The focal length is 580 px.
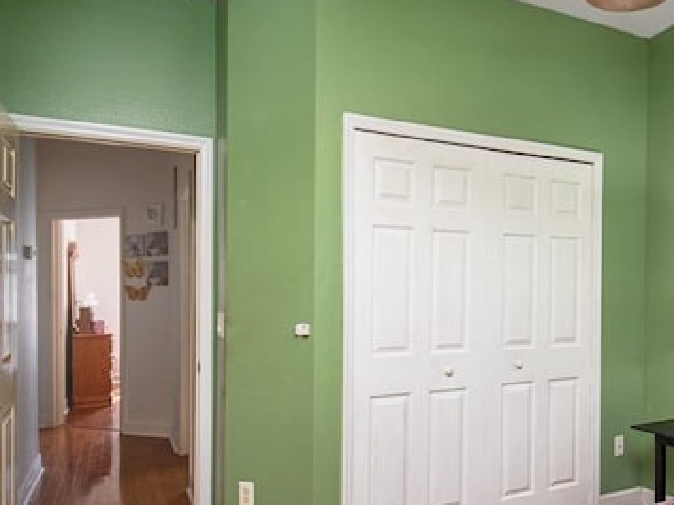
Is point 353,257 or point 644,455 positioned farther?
point 644,455

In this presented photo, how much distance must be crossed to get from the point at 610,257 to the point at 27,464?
384 centimetres

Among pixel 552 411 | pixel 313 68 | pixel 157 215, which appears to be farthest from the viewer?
pixel 157 215

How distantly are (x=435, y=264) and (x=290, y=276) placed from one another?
2.29ft

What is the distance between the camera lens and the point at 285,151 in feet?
8.41

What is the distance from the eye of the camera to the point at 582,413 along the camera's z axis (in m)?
3.05

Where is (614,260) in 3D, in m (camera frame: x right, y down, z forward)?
(1.61, 0.05, 3.17)

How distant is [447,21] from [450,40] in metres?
0.09

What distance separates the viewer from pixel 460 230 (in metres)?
2.78

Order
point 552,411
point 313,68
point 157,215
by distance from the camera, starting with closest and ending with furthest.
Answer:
1. point 313,68
2. point 552,411
3. point 157,215

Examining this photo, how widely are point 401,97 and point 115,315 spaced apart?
6418 millimetres

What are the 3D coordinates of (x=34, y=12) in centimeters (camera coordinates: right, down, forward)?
(-134, -109, 281)

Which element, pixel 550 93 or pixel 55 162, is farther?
pixel 55 162

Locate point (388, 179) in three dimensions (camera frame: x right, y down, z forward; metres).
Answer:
(0.25, -0.33, 2.64)

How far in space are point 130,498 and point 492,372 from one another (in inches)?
94.0

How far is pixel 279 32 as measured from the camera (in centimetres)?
260

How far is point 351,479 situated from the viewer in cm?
254

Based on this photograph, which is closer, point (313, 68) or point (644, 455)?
point (313, 68)

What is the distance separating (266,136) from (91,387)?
15.9 ft

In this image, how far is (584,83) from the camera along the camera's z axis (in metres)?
3.11

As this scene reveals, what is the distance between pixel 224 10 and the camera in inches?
111

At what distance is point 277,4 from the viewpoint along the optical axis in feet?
8.56

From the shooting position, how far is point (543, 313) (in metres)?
2.97
